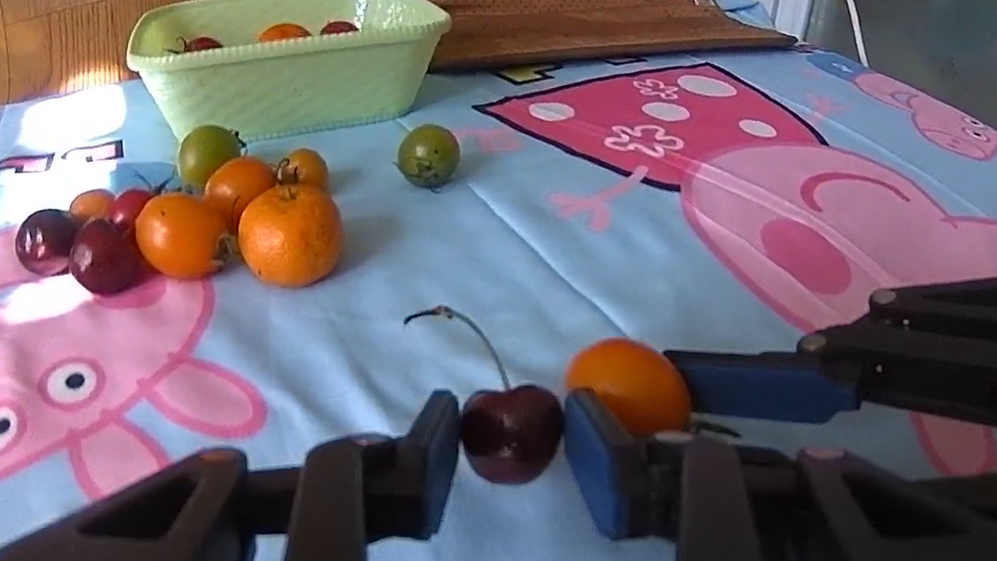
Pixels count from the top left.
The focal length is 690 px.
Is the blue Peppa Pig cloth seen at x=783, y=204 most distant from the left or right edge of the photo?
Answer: left
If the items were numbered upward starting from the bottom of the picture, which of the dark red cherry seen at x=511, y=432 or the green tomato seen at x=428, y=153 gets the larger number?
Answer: the green tomato
